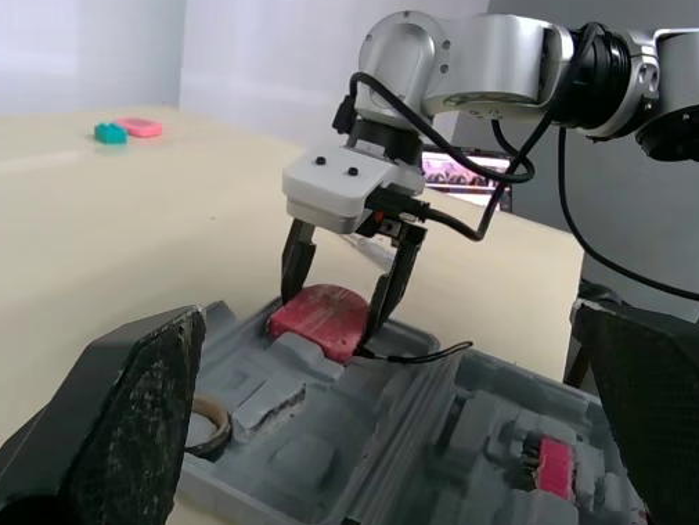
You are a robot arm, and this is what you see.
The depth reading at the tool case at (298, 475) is 0.249 meters.
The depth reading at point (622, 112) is 0.335 meters.
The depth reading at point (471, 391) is 0.341 meters.
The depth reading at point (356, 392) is 0.315 meters.
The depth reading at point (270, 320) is 0.361 meters.
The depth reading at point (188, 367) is 0.093 meters.
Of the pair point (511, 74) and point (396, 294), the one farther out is point (396, 294).
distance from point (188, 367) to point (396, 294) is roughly 0.286 meters
